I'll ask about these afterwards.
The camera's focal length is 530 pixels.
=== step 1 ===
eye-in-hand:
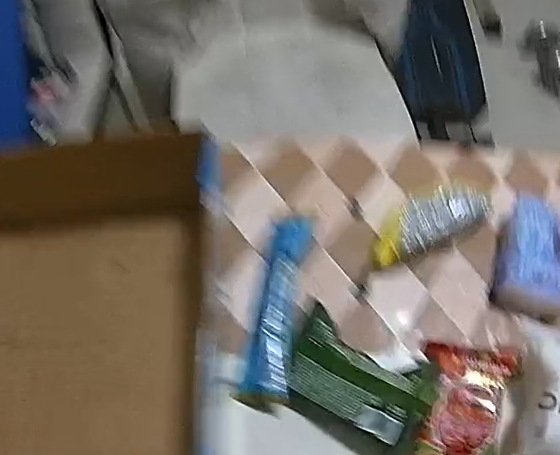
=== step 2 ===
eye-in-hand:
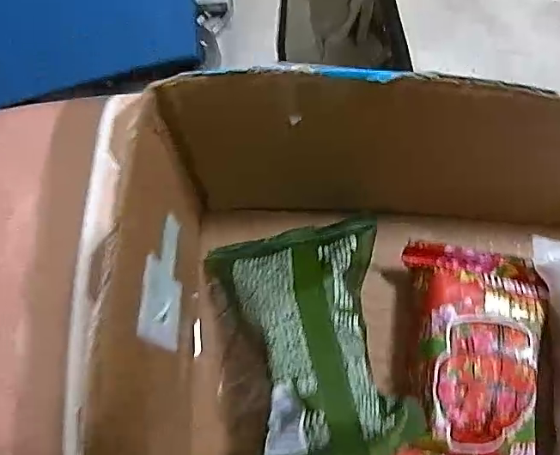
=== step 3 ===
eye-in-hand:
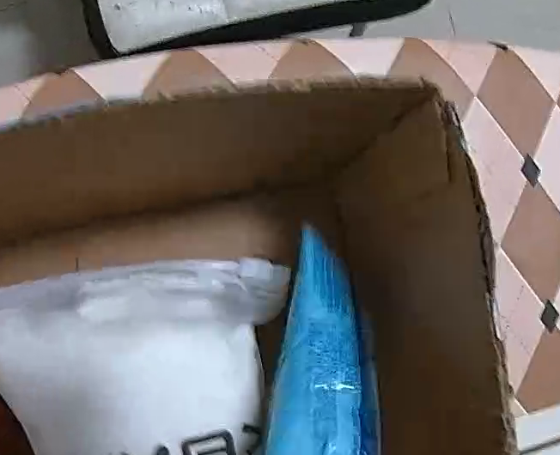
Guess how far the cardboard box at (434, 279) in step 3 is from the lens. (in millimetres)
158 mm
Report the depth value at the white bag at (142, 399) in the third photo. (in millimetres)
160 mm
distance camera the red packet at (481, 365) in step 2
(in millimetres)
209 mm
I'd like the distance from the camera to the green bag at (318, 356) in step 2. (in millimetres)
196 mm
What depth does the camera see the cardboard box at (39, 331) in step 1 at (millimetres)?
427 mm
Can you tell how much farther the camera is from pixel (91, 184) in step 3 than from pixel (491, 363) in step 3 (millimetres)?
35 mm
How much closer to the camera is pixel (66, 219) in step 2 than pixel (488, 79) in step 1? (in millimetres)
1275 mm
